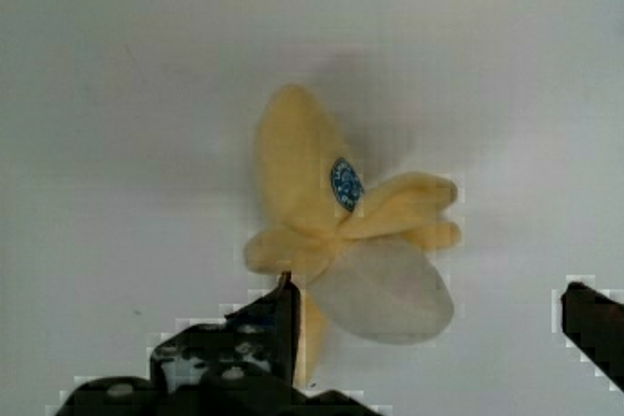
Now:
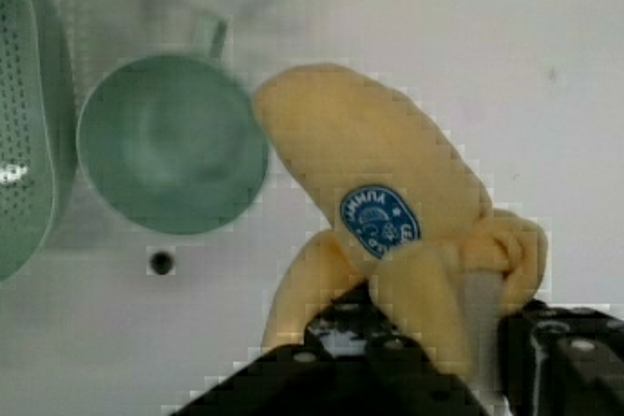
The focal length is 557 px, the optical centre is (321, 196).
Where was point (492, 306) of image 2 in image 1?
moved
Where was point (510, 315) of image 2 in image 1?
on the gripper
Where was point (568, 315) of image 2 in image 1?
on the gripper
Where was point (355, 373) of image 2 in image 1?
on the gripper
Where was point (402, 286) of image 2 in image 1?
moved
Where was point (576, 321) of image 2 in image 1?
on the gripper
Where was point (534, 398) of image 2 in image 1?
on the gripper
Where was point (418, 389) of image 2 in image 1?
on the gripper
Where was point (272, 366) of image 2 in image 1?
on the gripper
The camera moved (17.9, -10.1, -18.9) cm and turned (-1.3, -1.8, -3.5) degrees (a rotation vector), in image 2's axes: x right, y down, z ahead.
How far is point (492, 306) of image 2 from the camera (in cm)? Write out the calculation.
In image 1: it moved, so can't triangulate
Estimated depth ≈ 14.4 cm
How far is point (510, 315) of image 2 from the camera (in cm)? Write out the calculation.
In image 1: it moves with the camera, so can't triangulate
Estimated depth ≈ 14.1 cm
